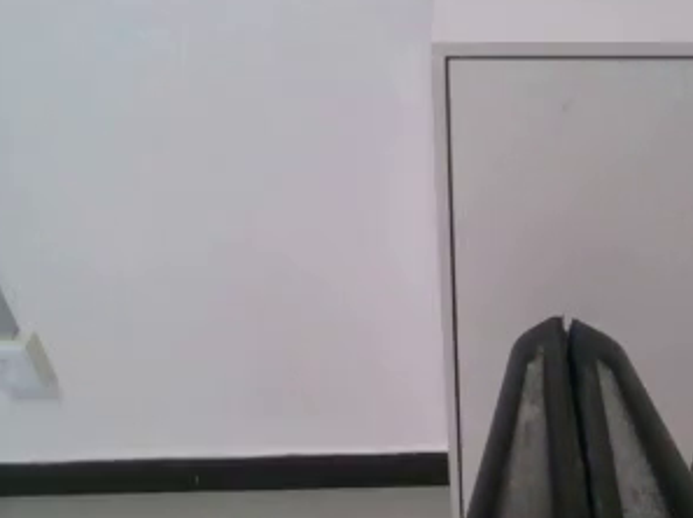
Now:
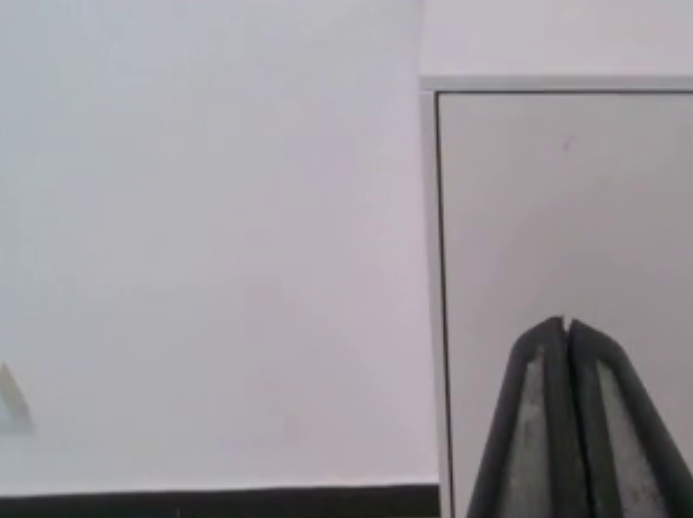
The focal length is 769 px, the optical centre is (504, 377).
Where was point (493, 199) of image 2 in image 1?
[498, 158]
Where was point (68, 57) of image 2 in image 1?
[102, 37]
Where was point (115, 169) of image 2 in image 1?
[143, 143]
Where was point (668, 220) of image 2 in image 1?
[659, 178]
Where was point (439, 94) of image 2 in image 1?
[449, 59]
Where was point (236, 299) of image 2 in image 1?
[255, 270]
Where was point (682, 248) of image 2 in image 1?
[672, 205]
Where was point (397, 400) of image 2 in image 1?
[407, 368]
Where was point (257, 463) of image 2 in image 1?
[273, 430]
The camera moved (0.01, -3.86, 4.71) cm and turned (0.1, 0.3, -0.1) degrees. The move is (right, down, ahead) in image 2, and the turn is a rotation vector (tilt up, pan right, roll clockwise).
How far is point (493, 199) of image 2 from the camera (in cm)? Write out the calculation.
Same point in image 1: (498, 158)
Lens distortion: small
With the camera's turn undone = (498, 158) rotated by (-0.1, -0.3, 0.1) degrees = (494, 159)
Parallax in y = 159 − 199 = -40 px
Pixels from centre = 159 − 377 = -218 px
Depth = (focal length × move down − pixels from centre × move ahead) ÷ parallax = (769 × (-3.86) − (-218) × 4.71) ÷ (-40) = (-2968.34 − (-1026.78)) ÷ (-40) = -1941.56 ÷ (-40) = 48.5 cm
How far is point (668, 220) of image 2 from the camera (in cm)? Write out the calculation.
Same point in image 1: (659, 178)
Lens distortion: small
With the camera's turn undone = (659, 178) rotated by (-0.1, -0.3, 0.1) degrees = (655, 180)
Parallax in y = 180 − 220 = -40 px
Pixels from centre = 180 − 377 = -197 px
Depth = (focal length × move down − pixels from centre × move ahead) ÷ parallax = (769 × (-3.86) − (-197) × 4.71) ÷ (-40) = (-2968.34 − (-927.87)) ÷ (-40) = -2040.47 ÷ (-40) = 51.0 cm
